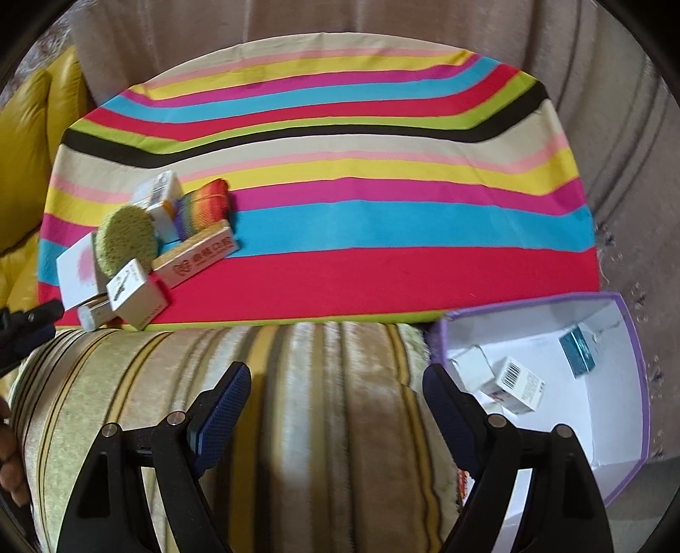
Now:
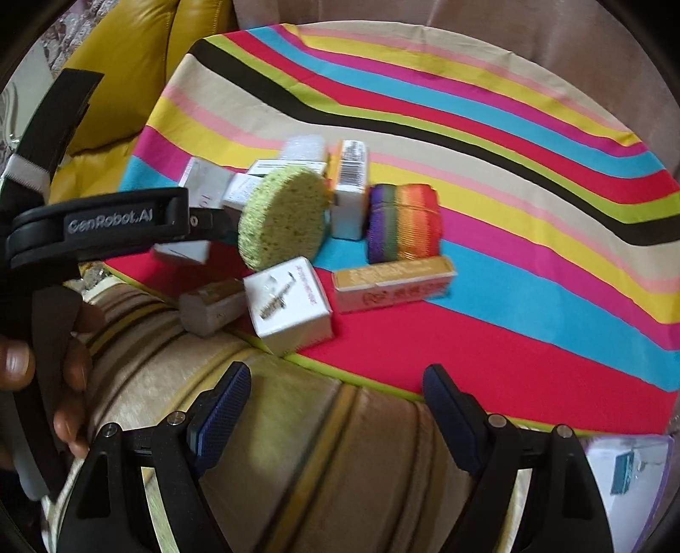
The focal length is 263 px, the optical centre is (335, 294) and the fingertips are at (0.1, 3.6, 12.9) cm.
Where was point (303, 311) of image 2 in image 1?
[132, 288]
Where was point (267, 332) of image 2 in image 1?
[116, 307]
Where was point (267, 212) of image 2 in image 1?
[105, 239]
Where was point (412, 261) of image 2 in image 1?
[198, 234]
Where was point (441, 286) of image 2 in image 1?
[228, 241]
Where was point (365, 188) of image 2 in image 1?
[164, 201]
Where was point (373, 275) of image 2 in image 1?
[174, 253]
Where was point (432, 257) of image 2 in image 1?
[211, 225]
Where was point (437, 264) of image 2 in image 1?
[214, 228]
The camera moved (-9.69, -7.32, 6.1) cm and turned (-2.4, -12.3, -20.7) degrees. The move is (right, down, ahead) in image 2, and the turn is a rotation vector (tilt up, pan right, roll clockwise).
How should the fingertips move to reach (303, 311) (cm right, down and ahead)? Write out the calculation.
Same point in image 1: (132, 288)
Lens distortion: too large to triangulate
Depth by eye ≈ 13.6 cm
Right of the camera = (x - centre x) · depth / focal length = (303 - 335) · 13.6 / 263 = -1.7 cm
Down from the camera = (y - centre y) · depth / focal length = (311 - 294) · 13.6 / 263 = 0.9 cm
Offset = (right, down, depth) - fingertips = (-1.7, 0.9, 13.6) - (0.1, 3.6, 12.9) = (-1.8, -2.7, 0.7) cm
If I closed now, would that point be between the fingertips? no
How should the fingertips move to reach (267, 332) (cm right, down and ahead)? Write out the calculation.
Same point in image 1: (116, 307)
Lens distortion: too large to triangulate
Depth by eye ≈ 13.1 cm
Right of the camera = (x - centre x) · depth / focal length = (267 - 335) · 13.1 / 263 = -3.4 cm
Down from the camera = (y - centre y) · depth / focal length = (332 - 294) · 13.1 / 263 = 1.9 cm
Offset = (right, down, depth) - fingertips = (-3.4, 1.9, 13.1) - (0.1, 3.6, 12.9) = (-3.5, -1.7, 0.2) cm
If I closed now, would that point be between the fingertips? maybe
